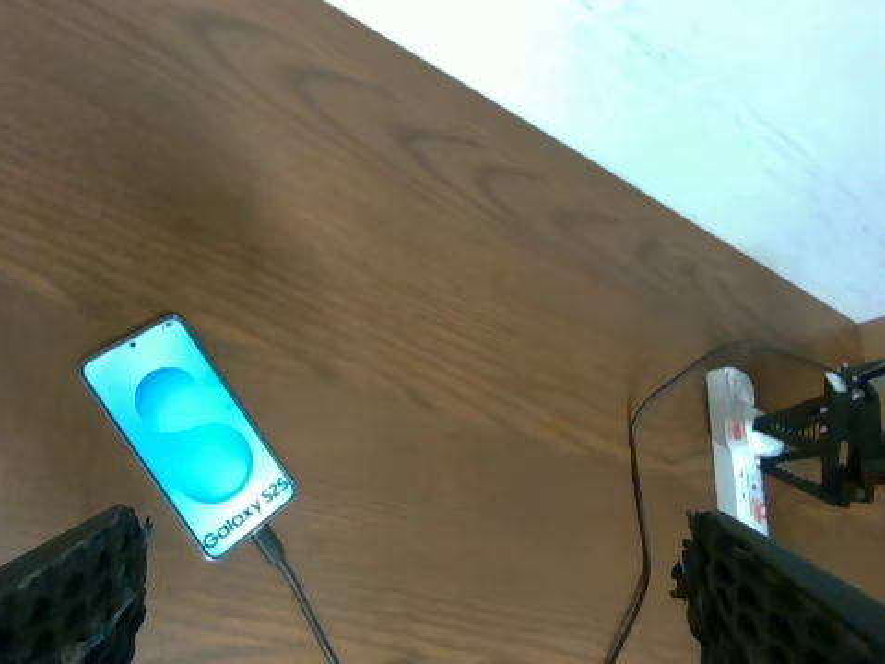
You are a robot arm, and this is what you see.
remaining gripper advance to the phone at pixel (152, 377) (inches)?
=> about 9.9 inches
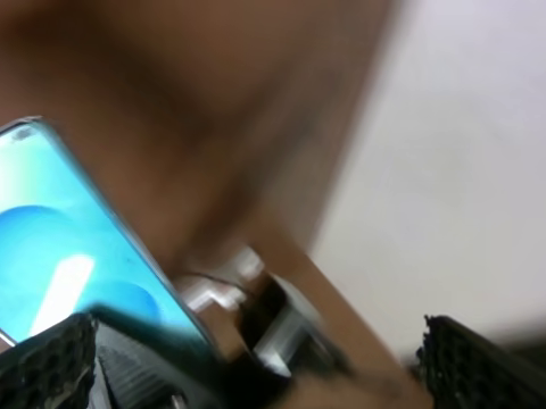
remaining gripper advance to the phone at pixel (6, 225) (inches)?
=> about 2.1 inches
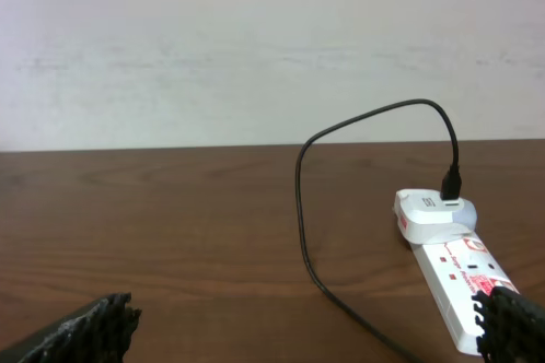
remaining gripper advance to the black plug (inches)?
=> about 9.5 inches
